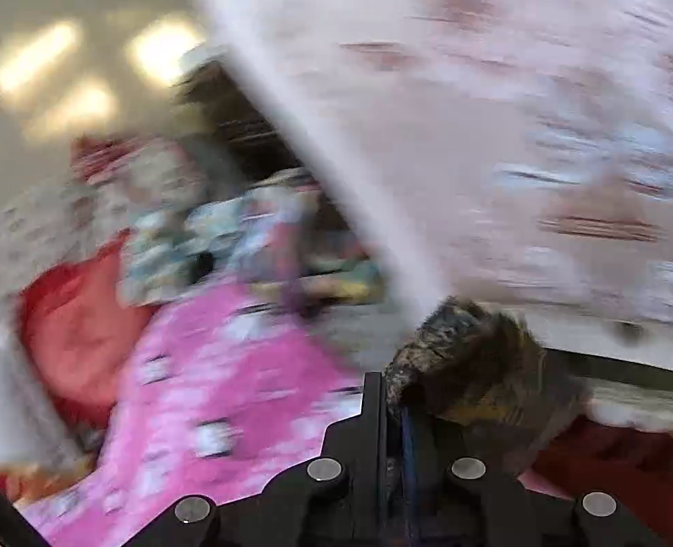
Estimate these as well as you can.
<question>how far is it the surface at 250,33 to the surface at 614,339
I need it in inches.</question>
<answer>The segment joining the surface at 250,33 and the surface at 614,339 has a length of 13.3 in.</answer>
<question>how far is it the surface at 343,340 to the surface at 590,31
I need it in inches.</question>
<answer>The segment joining the surface at 343,340 and the surface at 590,31 has a length of 13.3 in.</answer>
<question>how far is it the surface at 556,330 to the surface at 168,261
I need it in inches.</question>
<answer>The segment joining the surface at 556,330 and the surface at 168,261 has a length of 24.5 in.</answer>
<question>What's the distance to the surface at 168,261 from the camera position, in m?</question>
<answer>The distance between the lens and the surface at 168,261 is 0.700 m.</answer>
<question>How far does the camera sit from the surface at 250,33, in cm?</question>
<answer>From the lens, the surface at 250,33 is about 26.2 cm away.</answer>
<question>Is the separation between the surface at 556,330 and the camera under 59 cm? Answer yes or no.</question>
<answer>Yes</answer>
